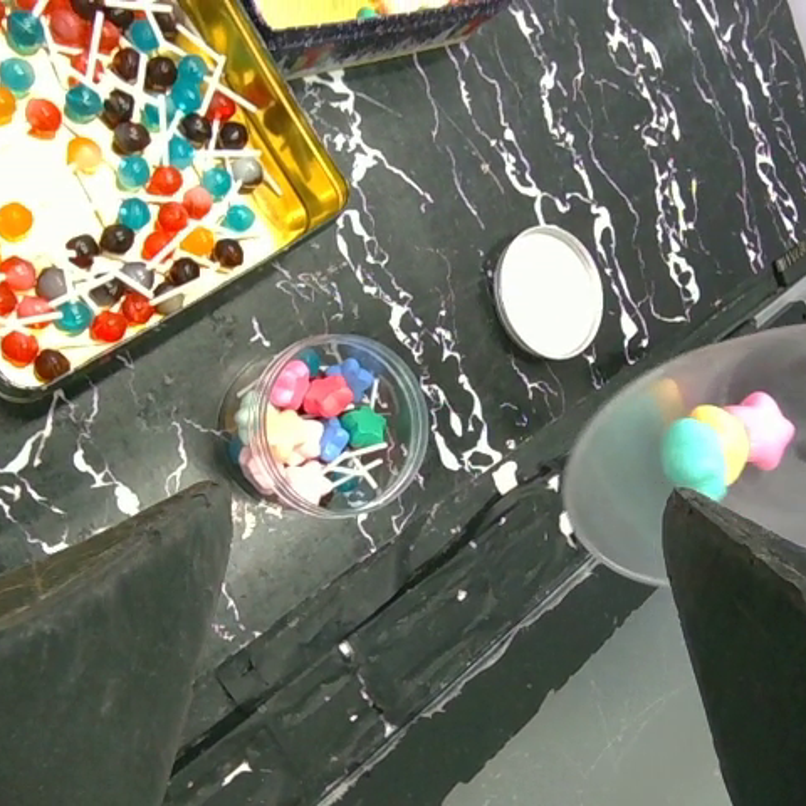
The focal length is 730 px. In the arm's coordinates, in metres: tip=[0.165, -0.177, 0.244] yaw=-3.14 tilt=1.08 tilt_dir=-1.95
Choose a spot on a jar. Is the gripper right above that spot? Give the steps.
Jar: at (423, 429)
Going straight down, the gripper lands at: (165, 480)
Gap right in the image ≈ 0.104 m
Gap up in the image ≈ 0.025 m
Image right, in the arm's axes = (cos(yaw), sin(yaw)) = (cos(-3.14), sin(-3.14)) = (-1.000, -0.002)
Image up, in the arm's axes = (-sin(yaw), cos(yaw)) = (0.002, -1.000)
Move = gap right × image right + gap up × image up = 0.104 × (-1.000, -0.002) + 0.025 × (0.002, -1.000) = (-0.104, -0.025) m
Target = tip + move = (0.165, -0.177) + (-0.104, -0.025) = (0.061, -0.202) m
Length of the move = √((-0.104)² + (-0.025)²) = 0.107 m
Lined up (within 0.02 m)? 0.107 ≥ 0.02, so no
